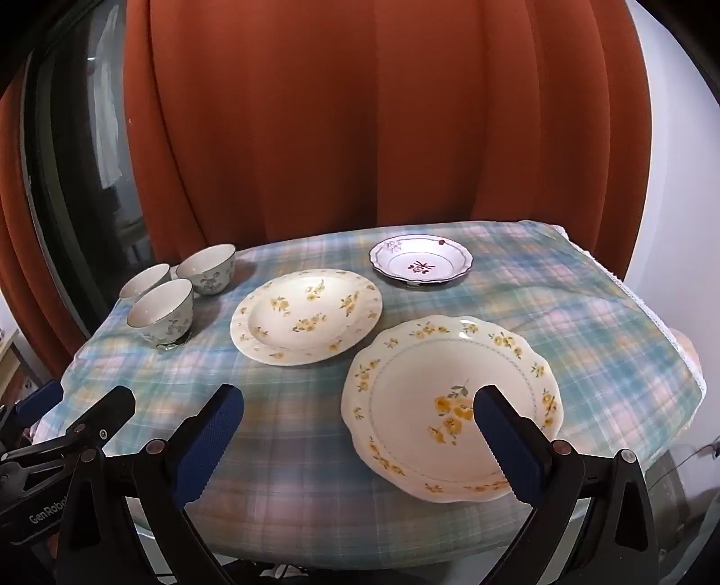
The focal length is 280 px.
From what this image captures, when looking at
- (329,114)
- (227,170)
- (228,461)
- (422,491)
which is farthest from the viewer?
(227,170)

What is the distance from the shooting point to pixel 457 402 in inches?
9.86

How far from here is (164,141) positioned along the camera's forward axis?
409 millimetres

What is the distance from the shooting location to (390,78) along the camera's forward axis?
0.390 meters

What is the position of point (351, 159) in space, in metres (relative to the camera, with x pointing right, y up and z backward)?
(-0.014, 0.309, -0.517)

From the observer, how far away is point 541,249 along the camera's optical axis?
0.509 metres

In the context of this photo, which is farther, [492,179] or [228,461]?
[492,179]

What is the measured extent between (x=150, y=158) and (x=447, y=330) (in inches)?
27.80

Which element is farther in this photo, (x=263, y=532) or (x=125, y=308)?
(x=125, y=308)

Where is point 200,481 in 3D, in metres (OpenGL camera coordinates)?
(-0.049, -0.054, -0.064)

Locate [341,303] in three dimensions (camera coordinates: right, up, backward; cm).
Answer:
(-2.4, 0.7, -39.3)

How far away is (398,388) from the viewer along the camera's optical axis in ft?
0.886

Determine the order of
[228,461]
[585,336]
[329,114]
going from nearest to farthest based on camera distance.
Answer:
1. [228,461]
2. [585,336]
3. [329,114]

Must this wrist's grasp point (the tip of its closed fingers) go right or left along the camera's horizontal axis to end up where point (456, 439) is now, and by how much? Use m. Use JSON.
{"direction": "right", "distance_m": 0.086}

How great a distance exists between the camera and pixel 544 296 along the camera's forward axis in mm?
369

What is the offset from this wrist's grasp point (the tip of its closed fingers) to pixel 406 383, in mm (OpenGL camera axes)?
(47, -40, -145)

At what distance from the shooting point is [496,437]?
0.082 metres

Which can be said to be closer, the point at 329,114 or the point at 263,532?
the point at 263,532

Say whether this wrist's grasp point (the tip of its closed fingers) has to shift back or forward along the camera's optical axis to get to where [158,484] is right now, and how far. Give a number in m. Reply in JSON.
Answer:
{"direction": "back", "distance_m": 0.083}

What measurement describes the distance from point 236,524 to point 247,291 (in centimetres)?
38.1

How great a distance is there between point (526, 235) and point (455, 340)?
44.2 centimetres

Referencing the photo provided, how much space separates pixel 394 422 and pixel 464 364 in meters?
0.103

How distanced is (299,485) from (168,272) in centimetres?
44.4

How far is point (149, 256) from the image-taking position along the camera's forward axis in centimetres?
208.4

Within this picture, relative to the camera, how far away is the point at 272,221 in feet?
1.953

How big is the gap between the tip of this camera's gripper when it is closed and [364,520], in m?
0.138

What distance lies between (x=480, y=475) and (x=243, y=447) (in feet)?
0.720
